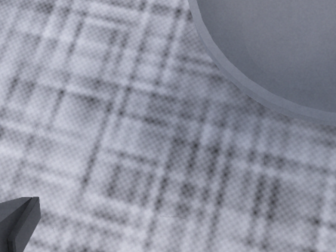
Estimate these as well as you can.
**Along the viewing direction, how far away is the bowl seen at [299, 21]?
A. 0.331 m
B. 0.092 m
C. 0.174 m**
C

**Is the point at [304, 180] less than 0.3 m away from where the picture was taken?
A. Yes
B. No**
A

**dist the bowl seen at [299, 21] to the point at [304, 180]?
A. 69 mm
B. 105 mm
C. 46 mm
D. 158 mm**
A

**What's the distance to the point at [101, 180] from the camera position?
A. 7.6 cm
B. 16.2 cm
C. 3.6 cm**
B

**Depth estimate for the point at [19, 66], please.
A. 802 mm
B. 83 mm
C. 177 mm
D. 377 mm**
C

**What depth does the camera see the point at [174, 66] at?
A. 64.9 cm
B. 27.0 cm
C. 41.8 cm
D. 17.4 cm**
D

